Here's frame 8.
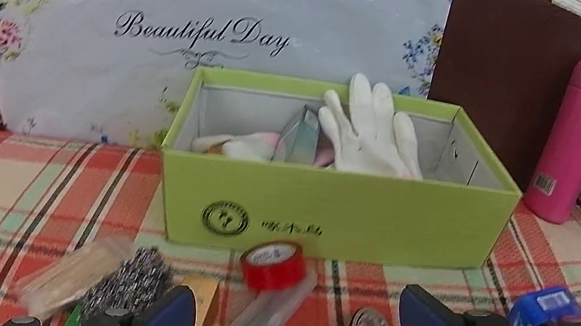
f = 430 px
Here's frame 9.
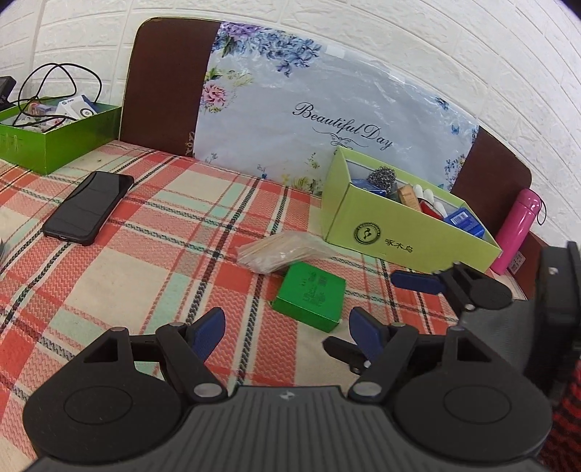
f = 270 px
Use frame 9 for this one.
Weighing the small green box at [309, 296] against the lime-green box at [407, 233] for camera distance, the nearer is the small green box.
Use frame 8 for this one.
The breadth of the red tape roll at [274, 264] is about 47 millimeters.
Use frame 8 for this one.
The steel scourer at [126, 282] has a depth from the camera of 224 millimeters.
